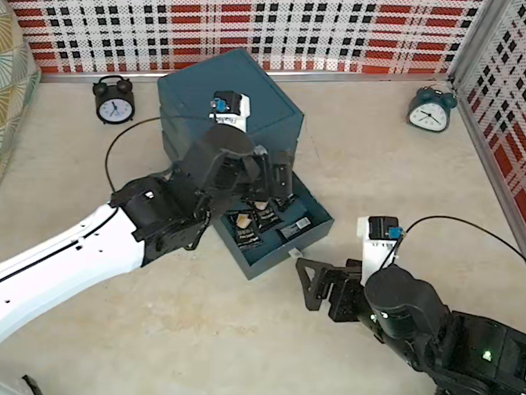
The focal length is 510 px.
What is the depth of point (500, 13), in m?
1.093
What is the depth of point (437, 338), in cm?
55.2
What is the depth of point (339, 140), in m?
1.110
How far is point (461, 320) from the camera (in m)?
0.583
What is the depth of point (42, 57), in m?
1.266
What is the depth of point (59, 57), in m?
1.266
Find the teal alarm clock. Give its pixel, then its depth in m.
(431, 108), 1.092 m
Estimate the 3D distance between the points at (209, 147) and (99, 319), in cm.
49.3
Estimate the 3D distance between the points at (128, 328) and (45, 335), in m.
0.141
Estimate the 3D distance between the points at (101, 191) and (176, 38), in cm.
42.6
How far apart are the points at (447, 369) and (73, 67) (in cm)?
103.4
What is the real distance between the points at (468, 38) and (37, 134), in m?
1.035
